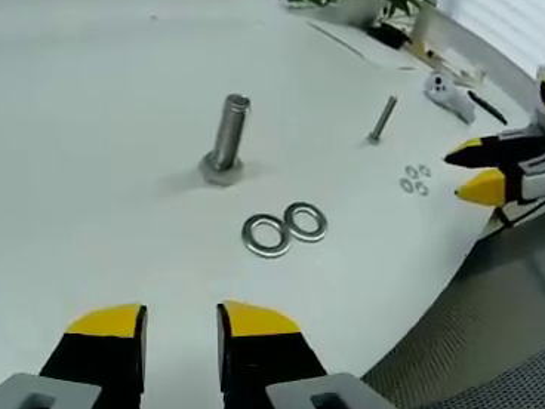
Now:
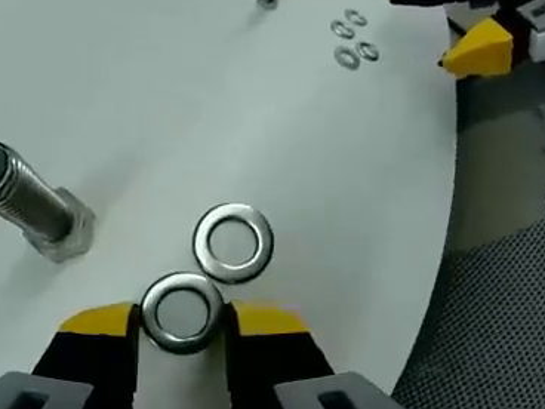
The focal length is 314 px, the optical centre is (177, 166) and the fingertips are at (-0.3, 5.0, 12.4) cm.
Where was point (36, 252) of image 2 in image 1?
[200, 170]
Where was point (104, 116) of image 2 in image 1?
[263, 142]
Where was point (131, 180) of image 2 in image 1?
[265, 173]
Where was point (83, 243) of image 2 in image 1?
[229, 181]
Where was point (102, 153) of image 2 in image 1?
[256, 156]
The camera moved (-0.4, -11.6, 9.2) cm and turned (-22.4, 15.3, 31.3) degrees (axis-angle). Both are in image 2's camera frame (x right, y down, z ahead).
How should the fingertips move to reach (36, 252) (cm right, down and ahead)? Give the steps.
Same point in image 1: (200, 170)
Lens distortion: large, but it mostly cancels out here
With the camera's turn undone = (200, 170) rotated by (22.4, -15.3, -31.3) degrees = (80, 56)
Parallax in y = 56 - 252 = -196 px
Pixels from centre = 56 - 166 = -110 px
Depth = (focal length * move down - pixels from centre * move ahead) / parallax = (314 * (-11.6) - (-110) * 9.2) / (-196) = (-3642.4 - (-1012)) / (-196) = -2630.4 / (-196) = 13.4 cm
Right of the camera ~ -6.7 cm
Down from the camera ~ 4.1 cm
Offset = (right, down, depth) - fingertips = (-6.7, 4.1, 13.4) - (-0.3, 5.0, 12.4) = (-6.4, -0.9, 1.0) cm
Between the fingers? no
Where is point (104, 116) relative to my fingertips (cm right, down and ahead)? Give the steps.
Same point in image 1: (263, 142)
Lens distortion: small
With the camera's turn undone = (263, 142) rotated by (22.4, -15.3, -31.3) degrees = (123, -8)
Parallax in y = -8 - 116 = -124 px
Pixels from centre = -8 - 166 = -174 px
Depth = (focal length * move down - pixels from centre * move ahead) / parallax = (314 * (-11.6) - (-174) * 9.2) / (-124) = (-3642.4 - (-1600.8)) / (-124) = -2041.6 / (-124) = 16.5 cm
Right of the camera ~ -4.0 cm
Down from the camera ~ -2.7 cm
Offset = (right, down, depth) - fingertips = (-4.0, -2.7, 16.5) - (-0.3, 5.0, 12.4) = (-3.7, -7.7, 4.1) cm
Between the fingers? no
